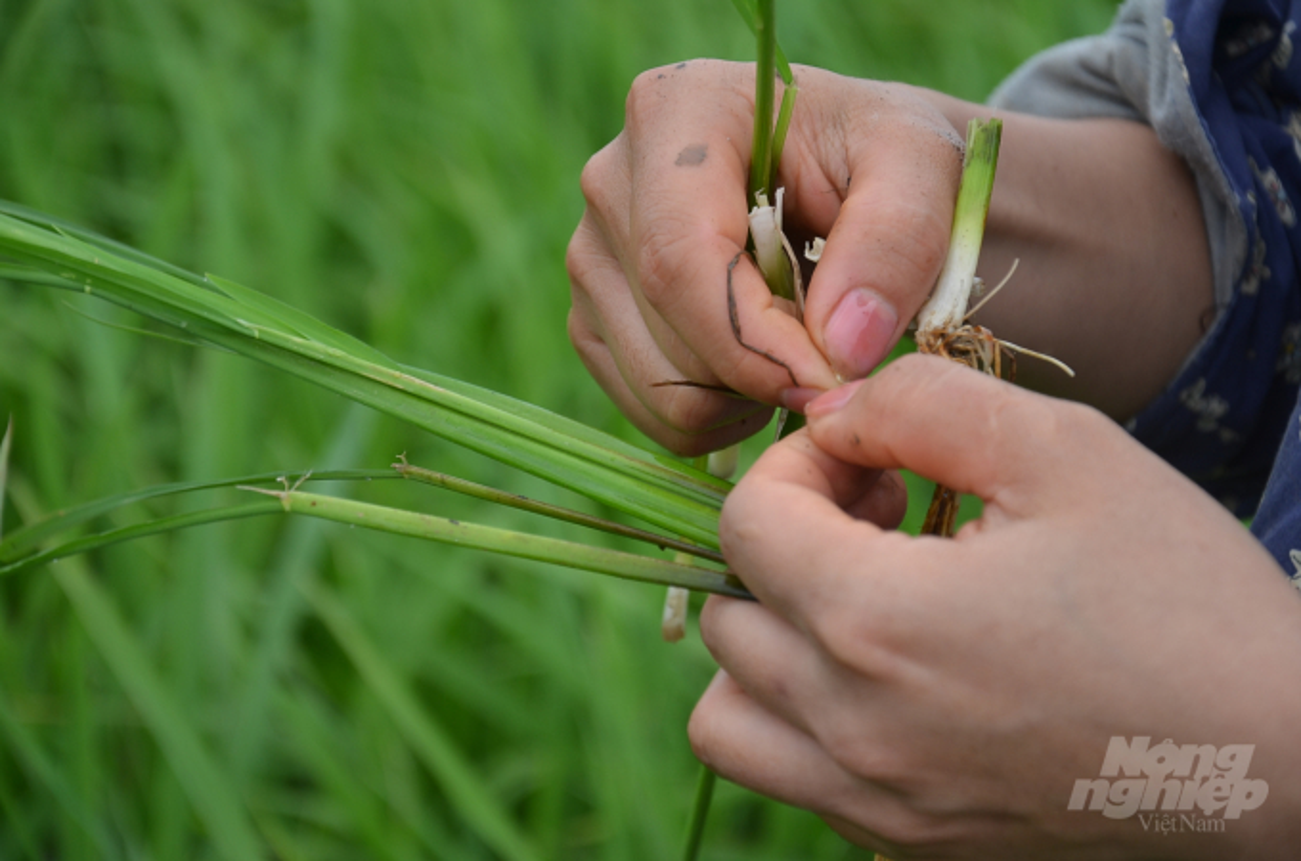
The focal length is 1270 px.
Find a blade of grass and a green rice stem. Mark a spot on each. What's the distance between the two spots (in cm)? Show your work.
Blade of grass: at (511, 544), depth: about 24.0 cm
Green rice stem: at (550, 511), depth: about 25.2 cm
Difference across the image: about 0.8 cm
Depth difference = 25.2 - 24.0 = 1.2 cm
Total distance = sqrt(difference across the image^2 + depth difference^2) = sqrt(0.8^2 + 1.2^2) = 1.4 cm
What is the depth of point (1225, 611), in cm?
19.3
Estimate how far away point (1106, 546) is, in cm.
19.5
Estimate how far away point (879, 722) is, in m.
0.203
